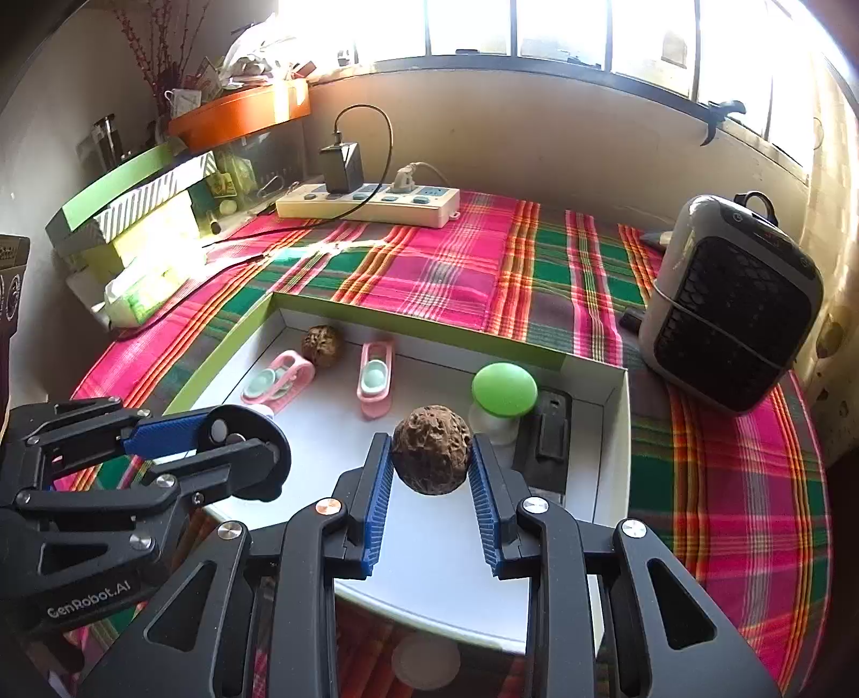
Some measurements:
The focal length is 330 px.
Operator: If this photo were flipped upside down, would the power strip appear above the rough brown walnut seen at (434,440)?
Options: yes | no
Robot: no
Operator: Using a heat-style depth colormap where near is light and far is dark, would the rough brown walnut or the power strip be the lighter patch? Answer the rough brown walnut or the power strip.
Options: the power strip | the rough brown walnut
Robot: the rough brown walnut
